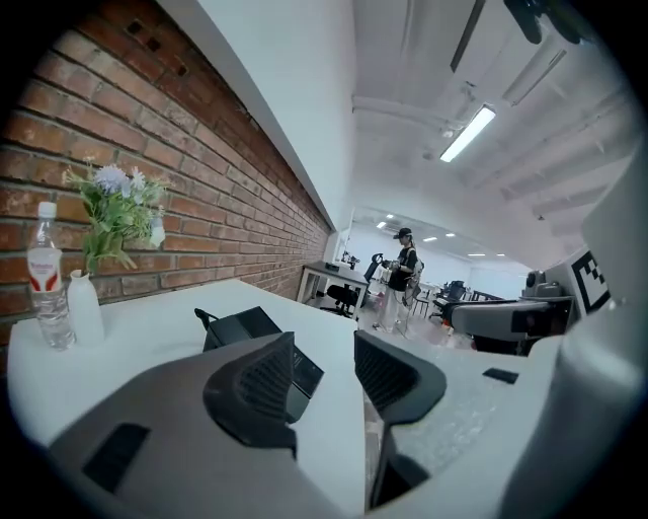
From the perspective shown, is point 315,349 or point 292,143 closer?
point 315,349

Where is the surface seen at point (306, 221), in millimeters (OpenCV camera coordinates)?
(-193, -376, 1542)

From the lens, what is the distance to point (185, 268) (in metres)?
0.42

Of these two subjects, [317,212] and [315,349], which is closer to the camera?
[315,349]

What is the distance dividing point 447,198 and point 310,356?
3.90 metres

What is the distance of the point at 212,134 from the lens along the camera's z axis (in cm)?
35.3

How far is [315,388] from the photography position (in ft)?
0.70

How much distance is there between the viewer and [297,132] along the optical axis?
60.5 centimetres

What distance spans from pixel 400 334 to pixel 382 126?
3.43 metres

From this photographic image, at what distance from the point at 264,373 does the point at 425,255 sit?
5.26 metres

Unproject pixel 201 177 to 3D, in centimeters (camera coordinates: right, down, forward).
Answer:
(-40.4, -26.4, 39.0)

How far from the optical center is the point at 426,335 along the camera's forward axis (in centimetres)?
247.2

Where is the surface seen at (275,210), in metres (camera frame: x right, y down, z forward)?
(-0.310, -0.302, 0.920)

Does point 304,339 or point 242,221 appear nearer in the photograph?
point 304,339

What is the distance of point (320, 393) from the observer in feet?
0.76

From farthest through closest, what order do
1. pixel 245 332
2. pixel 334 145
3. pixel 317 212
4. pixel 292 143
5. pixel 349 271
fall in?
pixel 349 271 → pixel 317 212 → pixel 334 145 → pixel 292 143 → pixel 245 332

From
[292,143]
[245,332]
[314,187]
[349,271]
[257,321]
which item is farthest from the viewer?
[349,271]

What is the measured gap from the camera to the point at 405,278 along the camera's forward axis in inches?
80.23

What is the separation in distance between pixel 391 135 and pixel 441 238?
3.50m

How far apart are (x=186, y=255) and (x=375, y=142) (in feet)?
10.29

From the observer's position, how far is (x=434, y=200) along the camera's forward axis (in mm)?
2777

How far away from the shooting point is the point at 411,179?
9.247 ft

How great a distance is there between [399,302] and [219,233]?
2.33 metres
